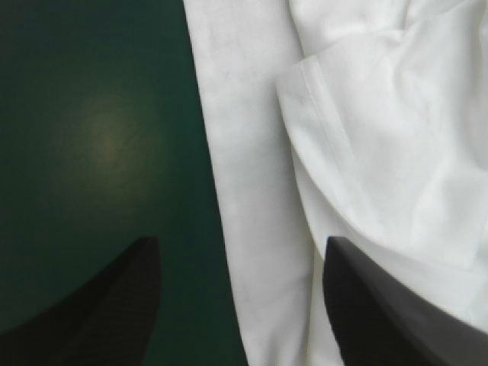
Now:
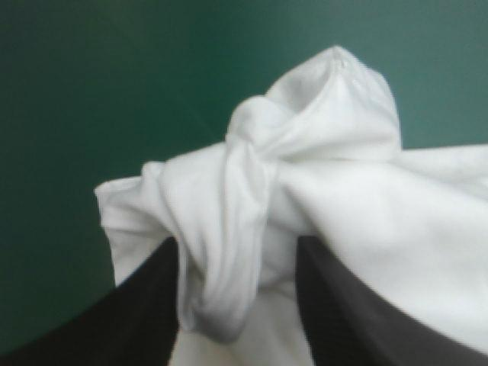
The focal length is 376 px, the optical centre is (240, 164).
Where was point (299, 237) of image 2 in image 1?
moved
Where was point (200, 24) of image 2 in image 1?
out of view
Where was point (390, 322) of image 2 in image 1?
on the gripper
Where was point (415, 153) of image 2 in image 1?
out of view
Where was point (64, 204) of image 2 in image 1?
out of view
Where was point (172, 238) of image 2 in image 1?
on the gripper
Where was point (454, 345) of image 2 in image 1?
on the gripper
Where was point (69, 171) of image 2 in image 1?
out of view
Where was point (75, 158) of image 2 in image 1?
out of view
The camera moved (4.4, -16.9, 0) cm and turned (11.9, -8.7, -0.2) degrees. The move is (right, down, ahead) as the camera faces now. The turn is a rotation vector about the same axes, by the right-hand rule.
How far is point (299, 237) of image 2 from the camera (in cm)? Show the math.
In image 1: it moved, so can't triangulate
Depth ≈ 11.6 cm
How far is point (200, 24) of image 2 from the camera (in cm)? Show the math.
In image 1: out of view, so can't triangulate
Depth ≈ 16.0 cm
